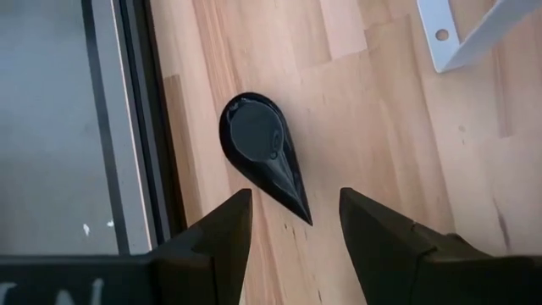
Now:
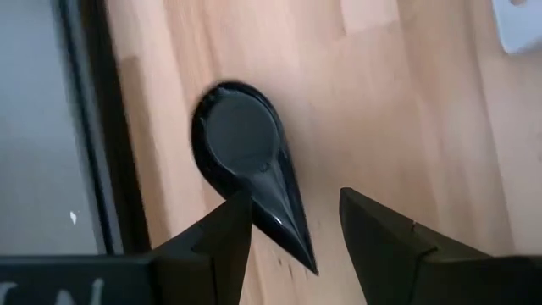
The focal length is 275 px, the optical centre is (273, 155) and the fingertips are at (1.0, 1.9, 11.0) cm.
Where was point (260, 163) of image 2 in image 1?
[271, 152]
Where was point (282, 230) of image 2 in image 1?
[287, 194]
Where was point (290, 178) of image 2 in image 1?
[293, 163]
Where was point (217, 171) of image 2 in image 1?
[239, 158]
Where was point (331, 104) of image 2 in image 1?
[322, 109]
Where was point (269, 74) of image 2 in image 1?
[278, 86]
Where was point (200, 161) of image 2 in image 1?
[227, 151]
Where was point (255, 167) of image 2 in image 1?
[267, 155]
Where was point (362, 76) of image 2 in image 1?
[344, 89]
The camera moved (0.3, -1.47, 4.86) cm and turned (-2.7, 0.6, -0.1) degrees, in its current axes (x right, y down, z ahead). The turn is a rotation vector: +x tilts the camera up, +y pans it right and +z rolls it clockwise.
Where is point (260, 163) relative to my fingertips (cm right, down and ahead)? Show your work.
Same point in image 1: (271, 152)
Lens distortion: small
Without the rotation = (271, 152) rotated by (2.7, -0.6, 0.1) degrees = (268, 139)
Shift in y = 139 - 163 = -24 px
Pixels from centre = 139 - 155 = -16 px
Depth = (focal length × move down - pixels from centre × move ahead) / shift = (275 × (-1.47) - (-16) × 4.86) / (-24) = (-404.25 - (-77.76)) / (-24) = -326.49 / (-24) = 13.6 cm
Right of the camera = (x - centre x) × depth / focal length = (260 - 273) × 13.6 / 275 = -0.6 cm
Down from the camera = (y - centre y) × depth / focal length = (163 - 155) × 13.6 / 275 = 0.4 cm
From the fingertips = (right, down, depth) - fingertips = (-0.6, 0.4, 13.6) - (1.0, 1.9, 11.0) = (-1.6, -1.5, 2.6) cm
Between the fingers? no
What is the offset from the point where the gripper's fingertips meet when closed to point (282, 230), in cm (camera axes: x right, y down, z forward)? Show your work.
Same point in image 1: (287, 194)
Lens distortion: small
Without the rotation = (287, 194) rotated by (2.7, -0.6, 0.1) degrees = (284, 181)
Shift in y = 181 - 230 = -49 px
Pixels from centre = 181 - 155 = 26 px
Depth = (focal length × move down - pixels from centre × move ahead) / shift = (275 × (-1.47) - 26 × 4.86) / (-49) = (-404.25 - 126.36) / (-49) = -530.61 / (-49) = 10.8 cm
Right of the camera = (x - centre x) × depth / focal length = (282 - 273) × 10.8 / 275 = 0.4 cm
Down from the camera = (y - centre y) × depth / focal length = (230 - 155) × 10.8 / 275 = 2.9 cm
From the fingertips = (right, down, depth) - fingertips = (0.4, 2.9, 10.8) - (1.0, 1.9, 11.0) = (-0.6, 1.0, -0.2) cm
Between the fingers? yes
